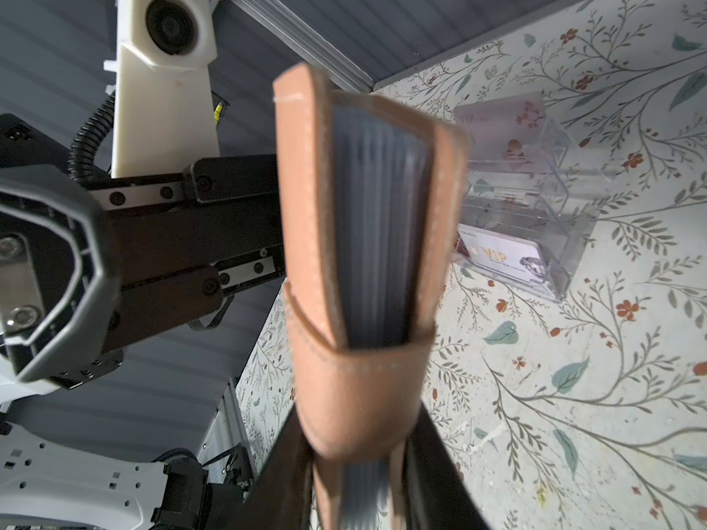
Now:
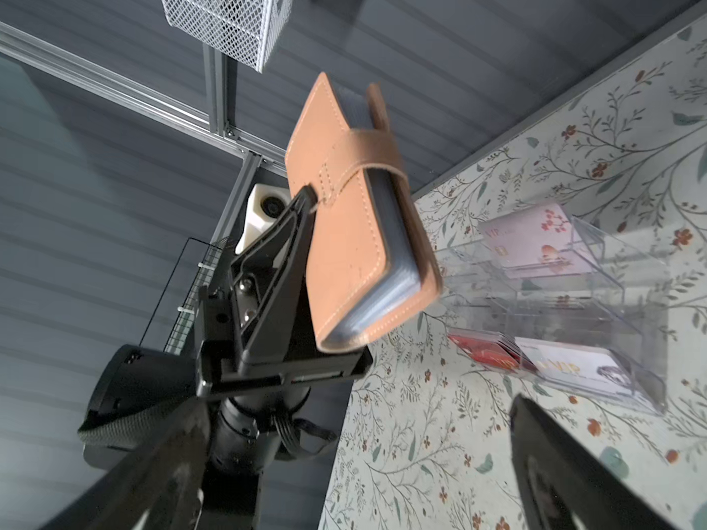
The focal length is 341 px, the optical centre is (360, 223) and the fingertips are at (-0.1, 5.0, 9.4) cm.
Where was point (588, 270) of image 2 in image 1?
[544, 171]
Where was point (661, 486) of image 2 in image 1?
[538, 352]
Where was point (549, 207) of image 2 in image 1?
[530, 99]
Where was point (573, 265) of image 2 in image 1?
[532, 164]
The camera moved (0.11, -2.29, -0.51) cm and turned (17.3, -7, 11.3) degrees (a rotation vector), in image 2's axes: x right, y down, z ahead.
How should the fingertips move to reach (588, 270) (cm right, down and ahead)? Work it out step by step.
Same point in image 1: (544, 171)
Lens distortion: small, but non-square pixels can throw off triangulation
Estimated depth ≈ 23.6 cm
Right of the camera ≈ 15.9 cm
Down from the camera ≈ 3.1 cm
Offset = (right, down, depth) - fingertips = (15.9, 3.1, 23.6) - (-0.1, 5.0, 9.4) = (16.0, -1.9, 14.2) cm
Between the fingers? no
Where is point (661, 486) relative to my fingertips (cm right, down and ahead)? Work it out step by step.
Same point in image 1: (538, 352)
Lens distortion: small, but non-square pixels can throw off triangulation
Estimated depth ≈ 22.0 cm
Right of the camera ≈ 19.6 cm
Down from the camera ≈ 16.0 cm
Offset = (right, down, depth) - fingertips = (19.6, 16.0, 22.0) - (-0.1, 5.0, 9.4) = (19.7, 11.0, 12.6) cm
Between the fingers? no
